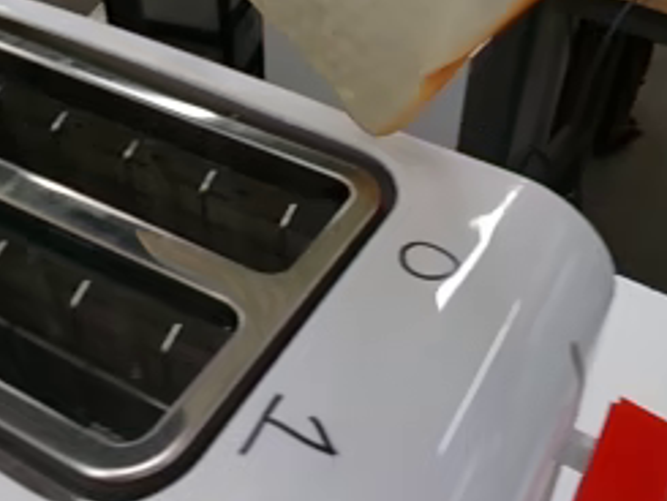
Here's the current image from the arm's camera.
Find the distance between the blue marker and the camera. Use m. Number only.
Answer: not in this picture
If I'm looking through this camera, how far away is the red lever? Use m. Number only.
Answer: 0.194
